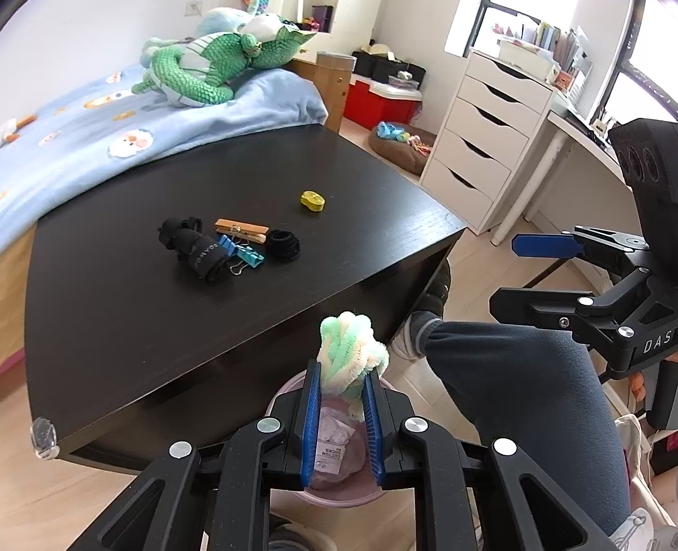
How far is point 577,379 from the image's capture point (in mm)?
185

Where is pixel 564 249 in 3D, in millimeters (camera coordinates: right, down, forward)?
(171, -24, 170)

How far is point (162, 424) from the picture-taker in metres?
0.263

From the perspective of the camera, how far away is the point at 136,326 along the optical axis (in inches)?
8.41

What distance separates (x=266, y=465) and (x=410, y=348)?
603 mm

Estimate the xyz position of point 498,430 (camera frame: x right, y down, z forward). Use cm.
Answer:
(17.8, 16.8, 25.0)

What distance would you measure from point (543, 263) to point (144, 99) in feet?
5.459

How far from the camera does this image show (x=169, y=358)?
203 millimetres

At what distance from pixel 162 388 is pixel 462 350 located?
0.368 metres

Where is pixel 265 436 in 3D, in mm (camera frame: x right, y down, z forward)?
(-21, 44, 70)

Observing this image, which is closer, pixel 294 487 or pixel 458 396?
pixel 294 487

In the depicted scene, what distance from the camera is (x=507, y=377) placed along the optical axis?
265mm

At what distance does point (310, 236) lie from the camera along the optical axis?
32.5 cm

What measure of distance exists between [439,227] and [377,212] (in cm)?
9.1

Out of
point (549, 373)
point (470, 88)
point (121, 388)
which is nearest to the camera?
point (121, 388)

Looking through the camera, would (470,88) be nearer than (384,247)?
No

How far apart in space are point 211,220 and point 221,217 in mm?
12

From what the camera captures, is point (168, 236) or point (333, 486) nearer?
point (168, 236)

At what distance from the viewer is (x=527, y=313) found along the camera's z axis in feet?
0.376

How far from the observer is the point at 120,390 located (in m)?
0.173

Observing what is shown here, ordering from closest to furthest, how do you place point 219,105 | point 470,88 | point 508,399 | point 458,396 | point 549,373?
1. point 549,373
2. point 508,399
3. point 458,396
4. point 219,105
5. point 470,88

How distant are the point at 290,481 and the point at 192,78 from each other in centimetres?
62.4

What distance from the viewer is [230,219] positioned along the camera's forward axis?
0.323 m
